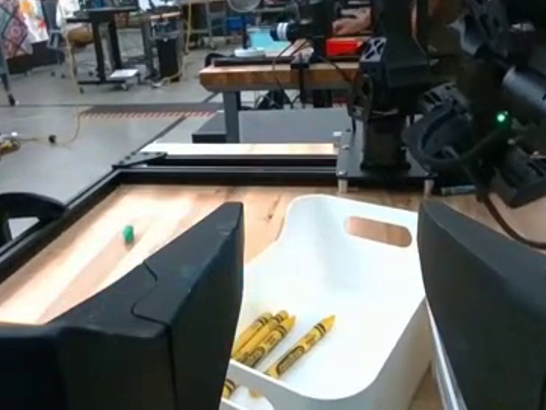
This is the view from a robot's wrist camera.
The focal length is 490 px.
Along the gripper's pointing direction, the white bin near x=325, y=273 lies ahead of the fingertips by 9.8 inches.
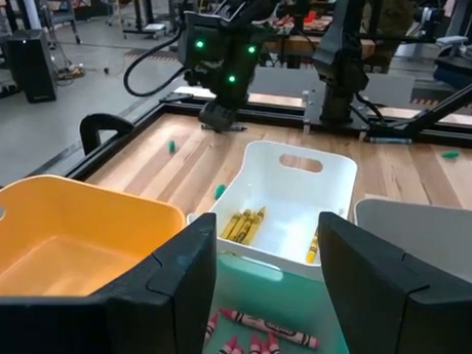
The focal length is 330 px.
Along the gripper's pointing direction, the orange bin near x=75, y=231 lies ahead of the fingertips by 9.4 inches.
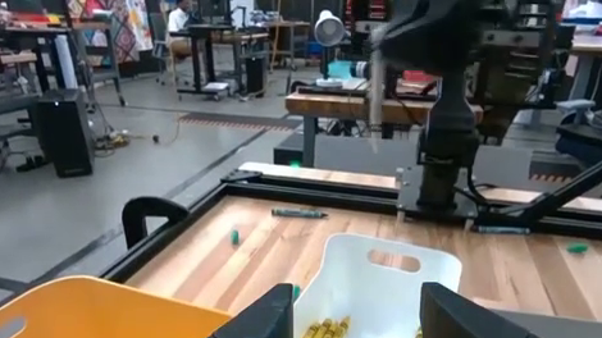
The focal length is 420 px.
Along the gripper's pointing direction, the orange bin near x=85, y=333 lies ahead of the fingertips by 9.0 inches.
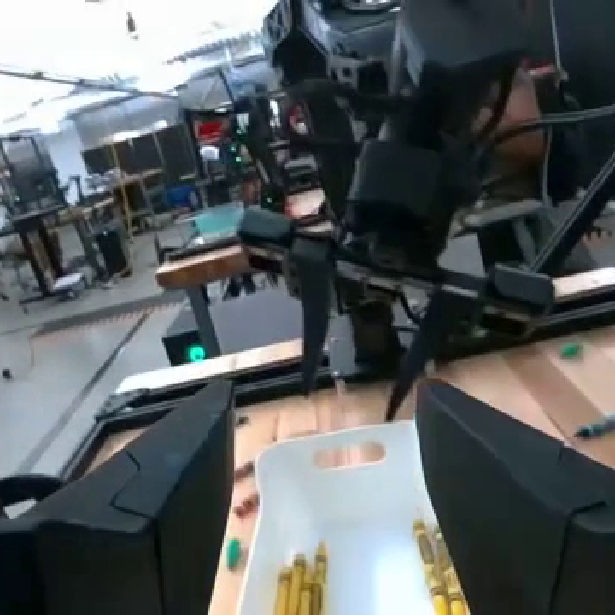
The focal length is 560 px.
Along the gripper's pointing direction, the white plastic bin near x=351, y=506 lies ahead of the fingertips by 10.4 inches.
